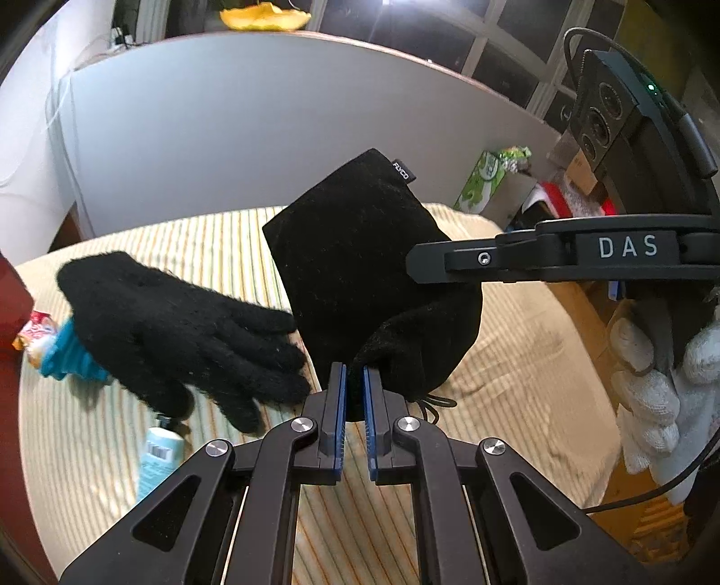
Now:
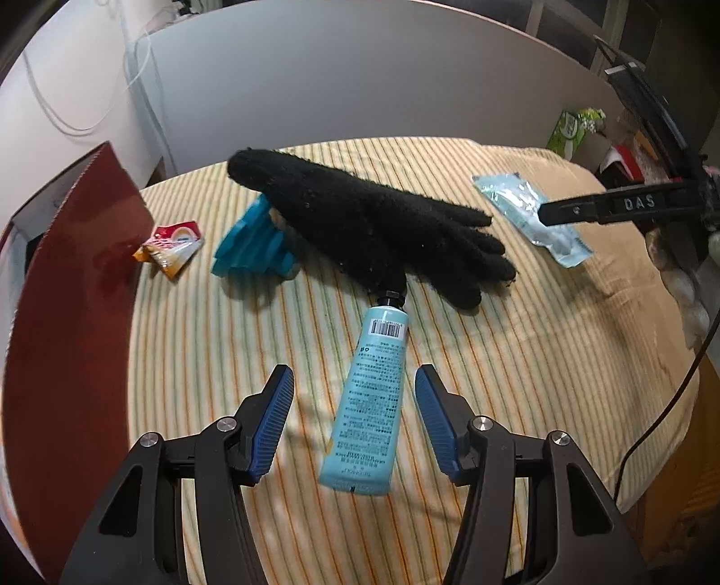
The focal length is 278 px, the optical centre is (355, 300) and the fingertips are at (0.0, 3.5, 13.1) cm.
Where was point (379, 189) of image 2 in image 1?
[153, 315]
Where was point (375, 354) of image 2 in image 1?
[150, 470]
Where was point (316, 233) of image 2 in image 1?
[101, 361]
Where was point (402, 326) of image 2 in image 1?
[170, 450]
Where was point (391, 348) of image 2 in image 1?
[161, 468]
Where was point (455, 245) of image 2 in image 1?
[222, 372]
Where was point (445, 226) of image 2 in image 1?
[208, 352]
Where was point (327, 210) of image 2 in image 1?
[106, 342]
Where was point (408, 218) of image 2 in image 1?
[171, 346]
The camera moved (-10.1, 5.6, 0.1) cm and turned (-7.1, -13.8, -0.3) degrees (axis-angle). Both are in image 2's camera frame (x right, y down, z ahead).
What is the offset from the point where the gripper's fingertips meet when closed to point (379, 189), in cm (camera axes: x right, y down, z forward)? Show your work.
In image 1: (153, 315)
Lens distortion: too large to triangulate
Depth ≈ 16.0 cm
Right of the camera ≈ 1.5 cm
Down from the camera ≈ -6.7 cm
Offset = (right, down, depth) - fingertips = (1.5, -6.7, 16.0) - (0.0, 3.5, 13.1) = (1.5, -10.2, 2.9) cm
Would closing now pinch that exact spot? no
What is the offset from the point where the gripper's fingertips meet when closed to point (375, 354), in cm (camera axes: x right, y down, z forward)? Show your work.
In image 1: (150, 470)
Lens distortion: too large to triangulate
Depth ≈ 14.2 cm
Right of the camera = (x - centre x) * depth / focal length = (375 - 355) * 14.2 / 278 = 1.0 cm
Down from the camera = (y - centre y) * depth / focal length = (354 - 300) * 14.2 / 278 = 2.8 cm
Offset = (right, down, depth) - fingertips = (1.0, 2.8, 14.2) - (0.0, 3.5, 13.1) = (1.0, -0.7, 1.1) cm
Would closing now pinch that exact spot? maybe
